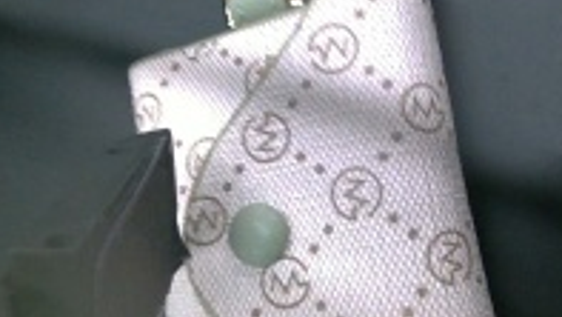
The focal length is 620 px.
Q1. I'd like to know which is nearer the camera: the surface at (243,12) or the patterned pouch at (343,232).
A1. the patterned pouch at (343,232)

Q2. How much greater is the camera distance to the surface at (195,15) than to the surface at (532,204)?
A2. 3.1 cm

Q3. Tell me how far into the scene the surface at (395,298) sits, measured from the camera.
A3. 9.8 cm

Q4. Is the surface at (500,38) more than 16 cm from where the picture was taken? Reply YES or NO.
A4. NO

